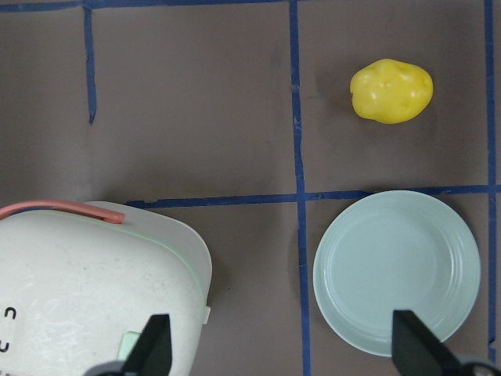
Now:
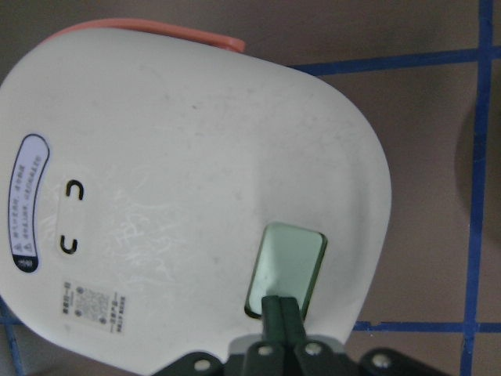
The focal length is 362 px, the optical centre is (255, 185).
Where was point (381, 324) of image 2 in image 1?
out of view
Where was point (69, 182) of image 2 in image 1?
[7, 308]
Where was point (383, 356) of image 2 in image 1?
on the gripper
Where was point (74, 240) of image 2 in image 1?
[7, 343]
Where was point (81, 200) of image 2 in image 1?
[13, 319]
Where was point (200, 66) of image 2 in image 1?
[90, 245]
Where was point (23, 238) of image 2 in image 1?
out of view
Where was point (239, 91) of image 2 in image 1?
[110, 260]
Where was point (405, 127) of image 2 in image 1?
[254, 242]
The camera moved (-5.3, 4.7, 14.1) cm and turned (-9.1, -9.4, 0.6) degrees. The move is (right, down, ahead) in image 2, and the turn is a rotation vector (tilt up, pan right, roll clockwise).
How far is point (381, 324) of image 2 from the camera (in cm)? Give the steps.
In image 1: out of view, so can't triangulate
Depth ≈ 34.1 cm
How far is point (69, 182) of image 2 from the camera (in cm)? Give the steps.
In image 1: (7, 308)
Lens distortion: small
Corrected for the turn = (7, 308) rotated by (9.1, 9.4, -0.6) degrees = (94, 241)
Parallax in y = 241 - 182 = 59 px
Pixels from centre = 241 - 185 = 56 px
Depth = (focal length · move down - pixels from centre · move ahead) / parallax = (362 · 4.7 - 56 · 14.1) / 59 = (1701.4 - 789.6) / 59 = 911.8 / 59 = 15.5 cm
